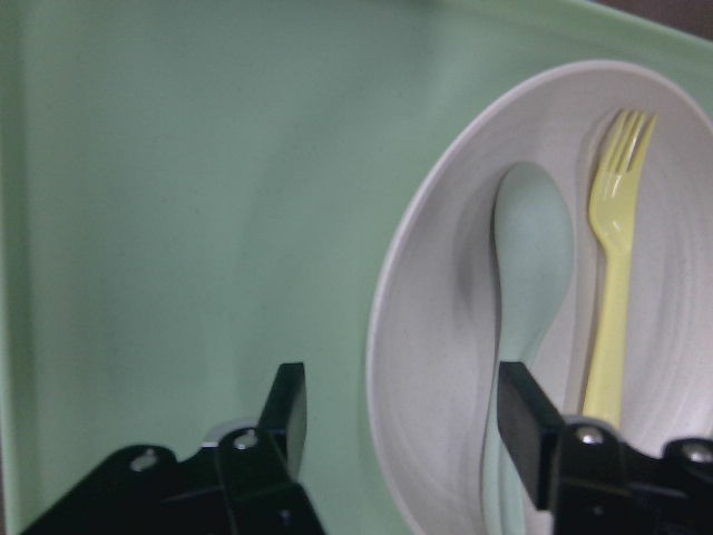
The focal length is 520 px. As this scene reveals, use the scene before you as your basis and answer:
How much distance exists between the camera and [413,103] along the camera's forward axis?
18.1 cm

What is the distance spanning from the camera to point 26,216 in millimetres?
135

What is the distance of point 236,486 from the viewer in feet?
0.299

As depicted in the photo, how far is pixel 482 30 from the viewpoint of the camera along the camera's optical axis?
190 mm

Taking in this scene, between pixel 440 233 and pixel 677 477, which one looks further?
pixel 440 233

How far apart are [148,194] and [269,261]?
0.040m

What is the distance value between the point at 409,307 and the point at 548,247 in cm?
6.0

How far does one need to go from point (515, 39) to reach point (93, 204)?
0.158 metres

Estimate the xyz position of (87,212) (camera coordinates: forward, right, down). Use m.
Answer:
(0.141, -0.075, -0.014)

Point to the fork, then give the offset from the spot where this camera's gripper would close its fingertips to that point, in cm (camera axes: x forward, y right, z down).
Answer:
(609, 323), offset (6.5, 9.4, -1.4)

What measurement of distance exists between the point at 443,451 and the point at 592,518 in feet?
0.426

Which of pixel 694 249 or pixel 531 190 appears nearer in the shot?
pixel 531 190

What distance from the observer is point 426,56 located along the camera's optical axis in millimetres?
180

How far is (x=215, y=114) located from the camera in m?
0.153

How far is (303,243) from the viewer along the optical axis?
0.556 ft

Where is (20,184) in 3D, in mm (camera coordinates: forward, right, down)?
(133, -88, -21)

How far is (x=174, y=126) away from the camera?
148mm

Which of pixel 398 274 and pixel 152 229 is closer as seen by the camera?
pixel 152 229
